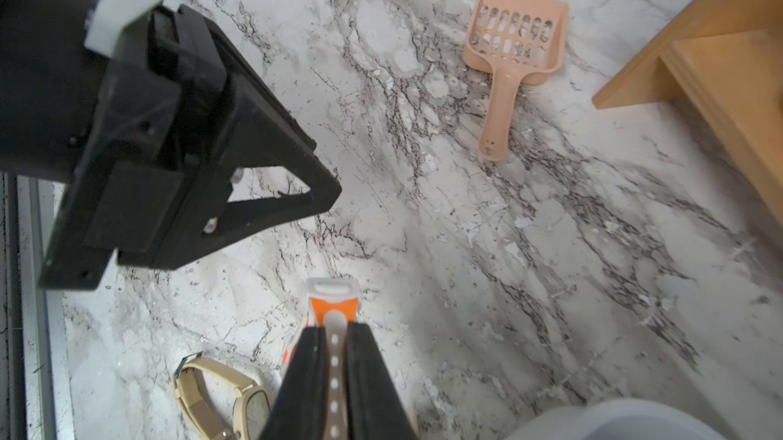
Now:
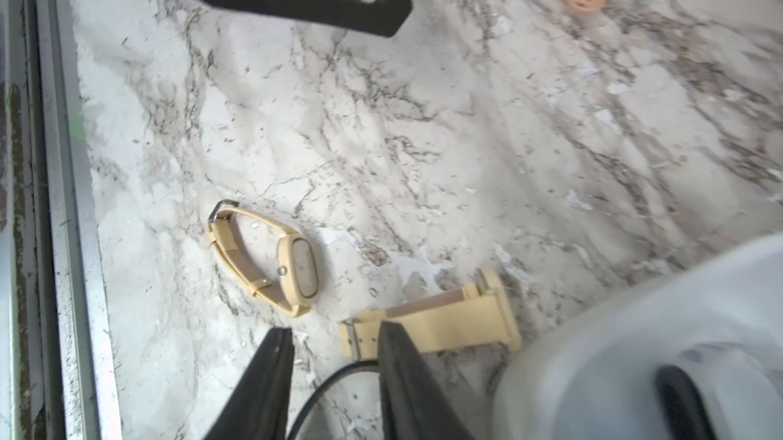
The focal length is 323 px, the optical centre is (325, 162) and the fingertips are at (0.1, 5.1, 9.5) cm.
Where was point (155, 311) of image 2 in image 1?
out of view
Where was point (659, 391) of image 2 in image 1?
out of view
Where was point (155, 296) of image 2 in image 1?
out of view
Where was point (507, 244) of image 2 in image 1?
[435, 378]
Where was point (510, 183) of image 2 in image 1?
[437, 318]
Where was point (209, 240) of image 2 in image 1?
[175, 394]
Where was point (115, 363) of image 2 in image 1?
out of view
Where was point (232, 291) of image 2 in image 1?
out of view
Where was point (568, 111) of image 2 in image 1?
[483, 246]
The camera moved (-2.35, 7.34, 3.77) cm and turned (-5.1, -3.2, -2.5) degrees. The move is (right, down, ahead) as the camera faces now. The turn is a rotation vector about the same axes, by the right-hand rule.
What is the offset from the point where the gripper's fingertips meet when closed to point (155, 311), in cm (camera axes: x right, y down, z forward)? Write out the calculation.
Match in image 1: out of view, so can't triangulate
Estimated depth ~ 18.4 cm
Right of the camera ~ -9.7 cm
Down from the camera ~ 8.0 cm
From the fingertips = (right, down, depth) - fingertips = (-9.7, 8.0, 18.4) - (0.1, 5.1, 9.5) = (-9.8, 2.9, 8.9) cm
Is that point where the fingertips would close? no
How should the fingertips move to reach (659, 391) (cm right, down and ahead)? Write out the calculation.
Match in image 1: out of view, so can't triangulate
Estimated depth ~ 14.6 cm
Right of the camera ~ 15.2 cm
Down from the camera ~ 9.7 cm
From the fingertips = (right, down, depth) - fingertips = (15.2, 9.7, 14.6) - (0.1, 5.1, 9.5) = (15.1, 4.6, 5.1) cm
Is that point where the fingertips would close? no
